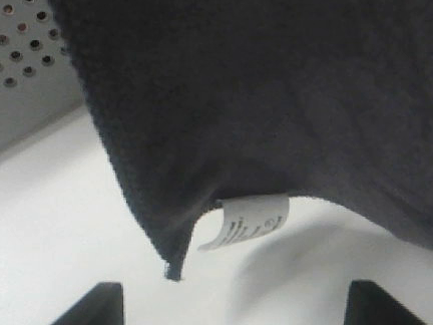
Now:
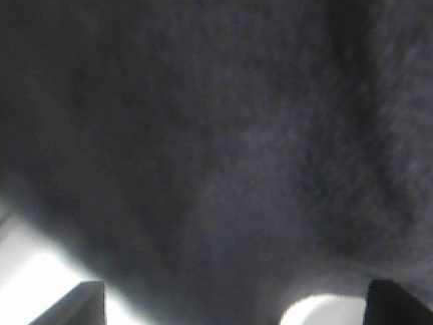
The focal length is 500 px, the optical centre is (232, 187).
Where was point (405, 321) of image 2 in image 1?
on the gripper
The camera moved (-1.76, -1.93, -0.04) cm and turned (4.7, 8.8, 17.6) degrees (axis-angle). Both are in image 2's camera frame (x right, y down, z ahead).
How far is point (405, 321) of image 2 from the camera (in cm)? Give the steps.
In image 1: it moves with the camera, so can't triangulate
Depth by eye ≈ 9.8 cm
